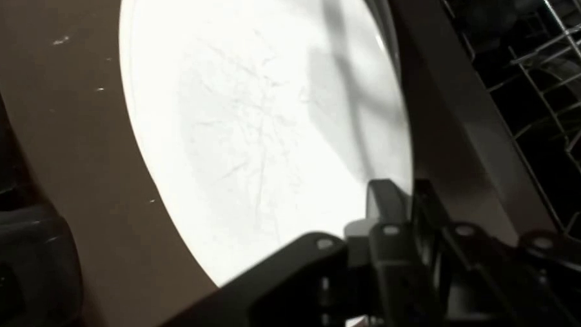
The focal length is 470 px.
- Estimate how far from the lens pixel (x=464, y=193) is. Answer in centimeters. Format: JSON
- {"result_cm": 20.2}
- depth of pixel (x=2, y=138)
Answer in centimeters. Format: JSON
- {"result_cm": 55.8}
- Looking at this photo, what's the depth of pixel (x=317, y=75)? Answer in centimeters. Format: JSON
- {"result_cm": 19.5}
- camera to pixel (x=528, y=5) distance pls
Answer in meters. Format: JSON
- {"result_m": 0.425}
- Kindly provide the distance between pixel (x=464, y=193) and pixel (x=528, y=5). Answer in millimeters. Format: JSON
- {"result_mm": 309}
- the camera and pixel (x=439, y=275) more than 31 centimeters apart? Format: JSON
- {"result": false}
